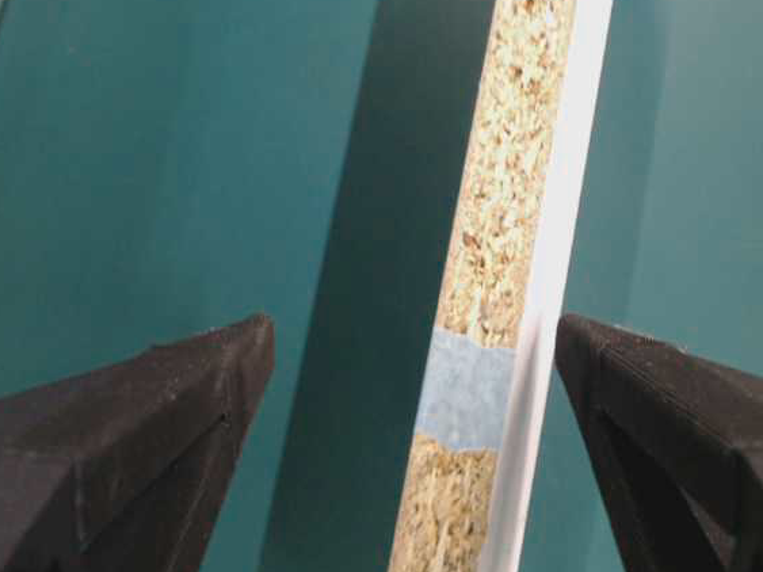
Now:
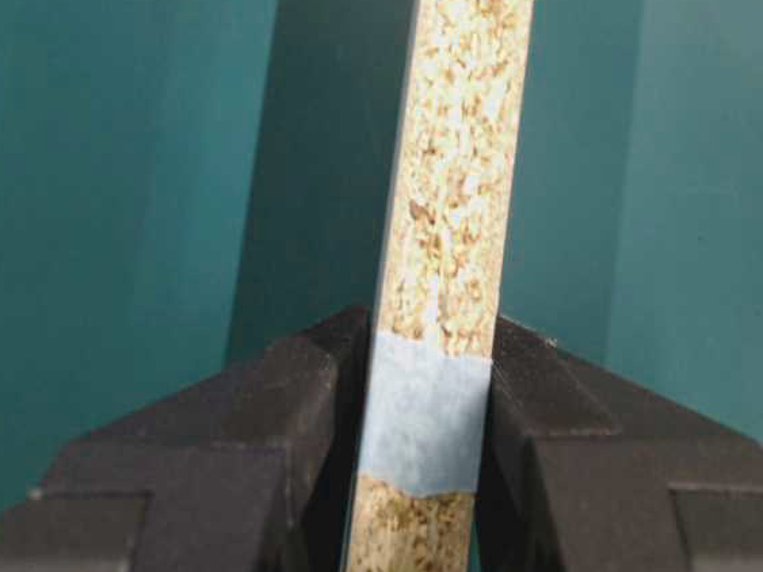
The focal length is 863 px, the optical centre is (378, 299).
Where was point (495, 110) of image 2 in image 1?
[530, 164]
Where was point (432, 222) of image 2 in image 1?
[479, 248]
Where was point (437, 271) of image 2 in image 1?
[480, 284]
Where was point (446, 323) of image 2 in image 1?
[485, 322]
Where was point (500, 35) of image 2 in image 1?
[537, 109]
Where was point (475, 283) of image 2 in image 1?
[508, 293]
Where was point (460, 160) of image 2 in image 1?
[502, 202]
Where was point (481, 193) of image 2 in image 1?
[517, 225]
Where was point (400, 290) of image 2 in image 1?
[452, 297]
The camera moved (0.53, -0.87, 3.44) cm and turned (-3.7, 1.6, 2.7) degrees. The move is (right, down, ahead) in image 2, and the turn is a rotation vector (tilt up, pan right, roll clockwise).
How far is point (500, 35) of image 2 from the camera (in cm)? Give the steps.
In image 1: (537, 109)
Lens distortion: small
Corrected for the turn = (537, 109) rotated by (3.7, -1.6, -2.7) degrees = (504, 44)
Disparity in y = 44 - 35 = 9 px, too small to triangulate
Depth ≈ 12.4 cm
